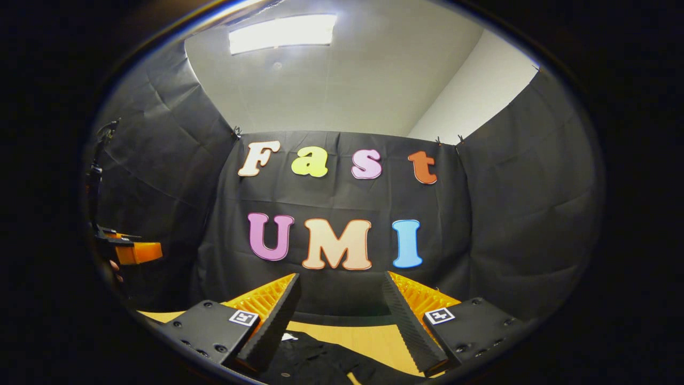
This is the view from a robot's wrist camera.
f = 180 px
As far as I can tell, the spot at x=311, y=316 is 76.6 cm from the camera.
The spot at x=425, y=156 lies at roughly 109.1 cm from the camera.
Looking through the camera, the spot at x=241, y=191 is about 101.0 cm away.
The straight-line distance between the spot at x=311, y=316 and the spot at x=241, y=191 is 94.5 cm.
Looking at the spot at x=267, y=144 and the spot at x=306, y=240, the camera sits closer to the spot at x=306, y=240.
The depth of the spot at x=427, y=174 is 103.1 cm.
The spot at x=296, y=154 is at a depth of 111.0 cm.
